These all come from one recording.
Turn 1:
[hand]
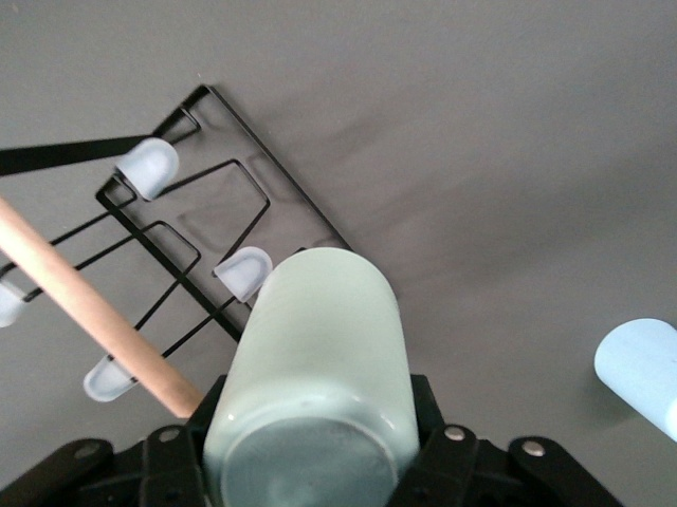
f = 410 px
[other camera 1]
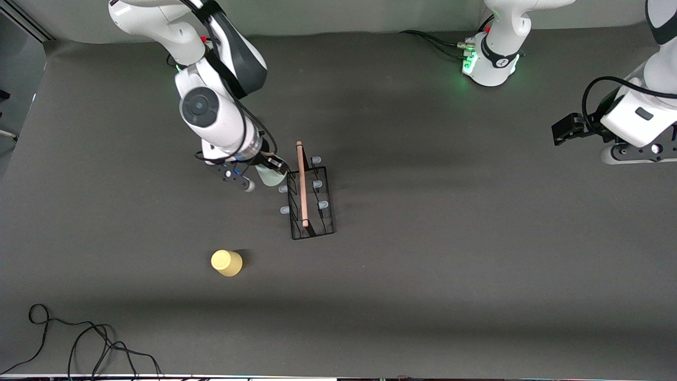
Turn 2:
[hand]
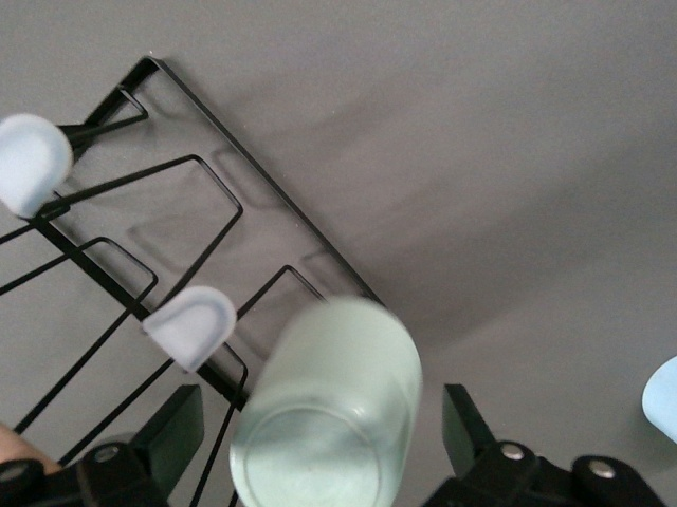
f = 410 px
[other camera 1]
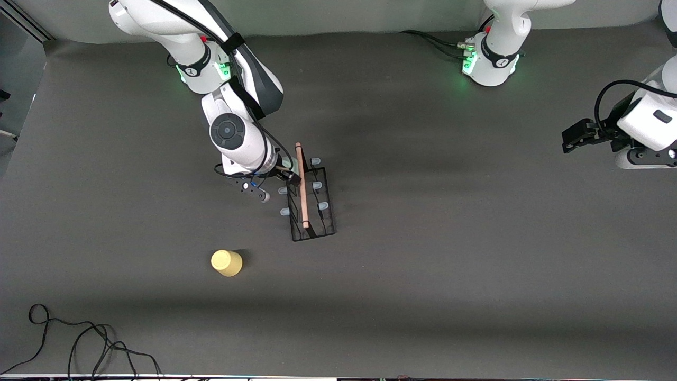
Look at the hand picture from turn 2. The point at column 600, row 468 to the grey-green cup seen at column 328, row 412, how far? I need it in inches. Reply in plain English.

2.9 inches or so.

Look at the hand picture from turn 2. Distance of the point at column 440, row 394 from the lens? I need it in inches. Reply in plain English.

I'd estimate 12.3 inches.

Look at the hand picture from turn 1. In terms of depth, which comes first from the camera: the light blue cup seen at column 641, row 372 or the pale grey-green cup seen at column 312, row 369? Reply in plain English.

the pale grey-green cup

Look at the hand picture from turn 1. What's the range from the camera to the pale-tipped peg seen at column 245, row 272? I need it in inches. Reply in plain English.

About 7.5 inches from the camera.

